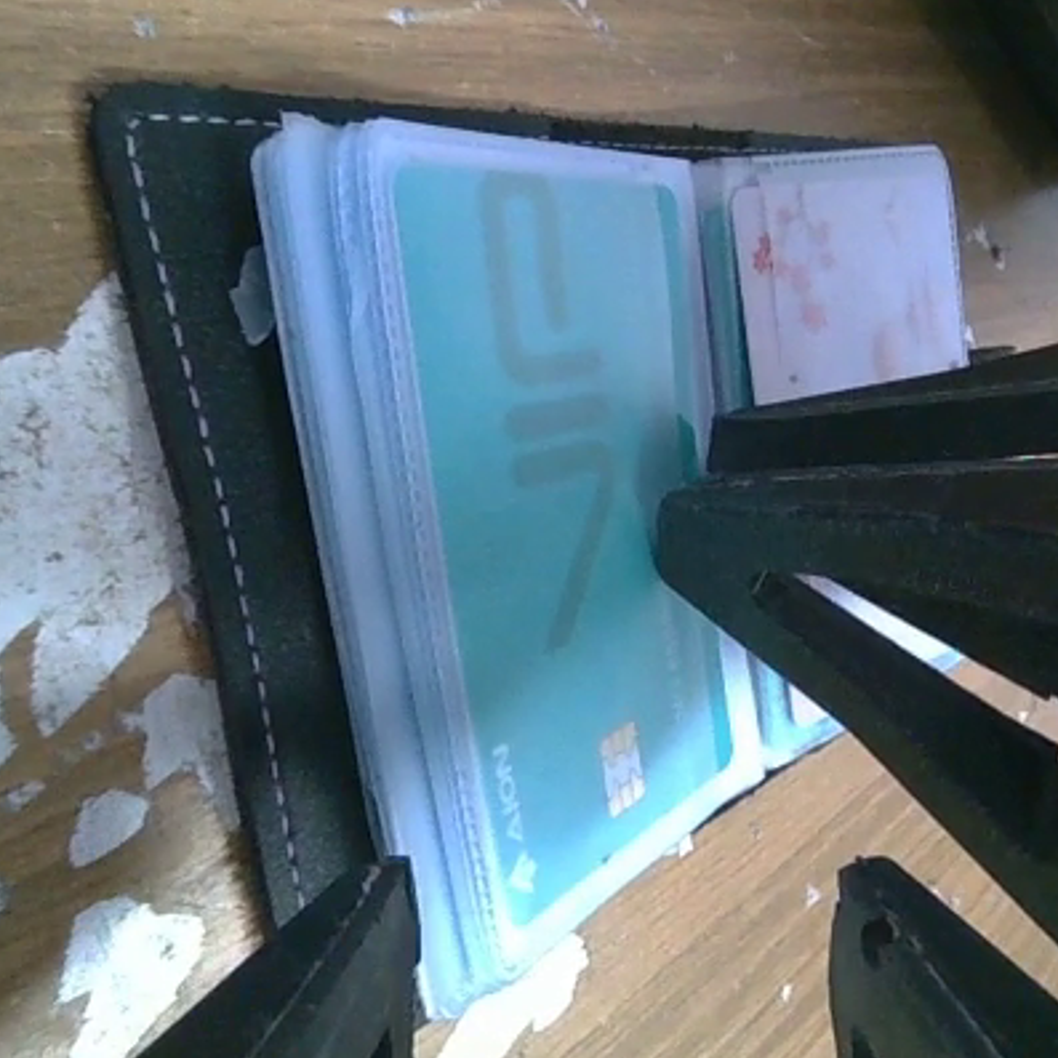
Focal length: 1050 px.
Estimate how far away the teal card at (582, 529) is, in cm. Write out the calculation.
Physical size ≈ 8.4 cm
Endpoints: (535, 174), (624, 845)
Apparent size = sqrt((624 - 535)^2 + (845 - 174)^2) = 677 px
Distance = focal length * physical size / apparent size = 1050 * 8.4 / 677 = 13.0 cm
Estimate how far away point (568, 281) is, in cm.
12.6
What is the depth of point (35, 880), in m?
0.095
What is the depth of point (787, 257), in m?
0.159
